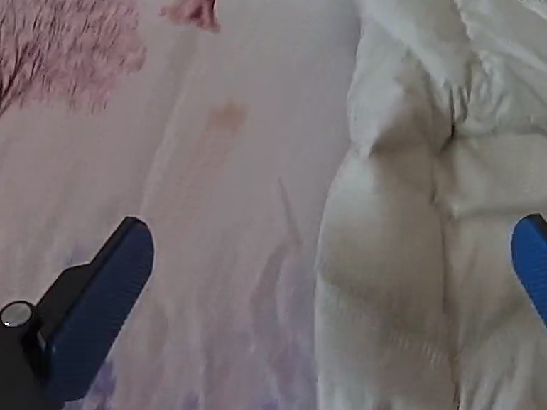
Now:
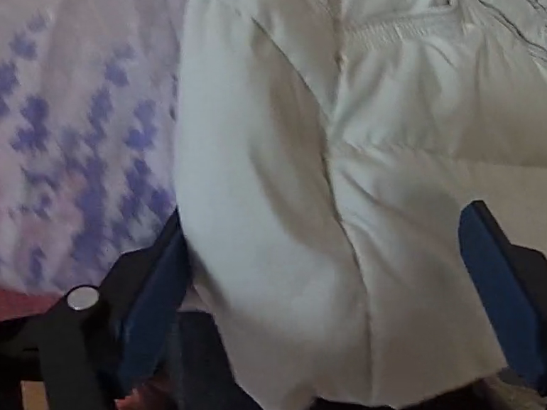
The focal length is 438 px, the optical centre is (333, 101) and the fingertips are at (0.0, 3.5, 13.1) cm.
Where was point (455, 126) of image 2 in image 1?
out of view
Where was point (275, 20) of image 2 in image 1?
[394, 401]
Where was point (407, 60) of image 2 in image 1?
[523, 366]
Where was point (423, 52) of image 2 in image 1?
[538, 348]
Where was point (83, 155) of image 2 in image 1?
out of view
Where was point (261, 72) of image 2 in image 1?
out of view
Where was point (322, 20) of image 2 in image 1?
[439, 369]
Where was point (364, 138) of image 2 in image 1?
out of view
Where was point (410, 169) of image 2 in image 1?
out of view
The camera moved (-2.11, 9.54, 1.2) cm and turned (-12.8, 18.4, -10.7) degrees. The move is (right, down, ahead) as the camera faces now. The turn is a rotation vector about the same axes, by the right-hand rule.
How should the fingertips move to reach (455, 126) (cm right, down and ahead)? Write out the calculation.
Match in image 1: out of view, so can't triangulate
Depth by eye: about 16.7 cm
Right of the camera: about 4.8 cm
Down from the camera: about 0.9 cm
Offset = (right, down, depth) - fingertips = (4.8, 0.9, 16.7) - (0.0, 3.5, 13.1) = (4.8, -2.6, 3.6) cm
Between the fingers? no
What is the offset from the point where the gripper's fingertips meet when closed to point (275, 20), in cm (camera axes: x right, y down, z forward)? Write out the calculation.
Match in image 1: (394, 401)
Lens distortion: too large to triangulate
Depth by eye: about 13.4 cm
Right of the camera = (x - centre x) * depth / focal length = (275 - 333) * 13.4 / 438 = -1.8 cm
Down from the camera = (y - centre y) * depth / focal length = (20 - 101) * 13.4 / 438 = -2.5 cm
Offset = (right, down, depth) - fingertips = (-1.8, -2.5, 13.4) - (0.0, 3.5, 13.1) = (-1.8, -6.0, 0.3) cm
Between the fingers? no
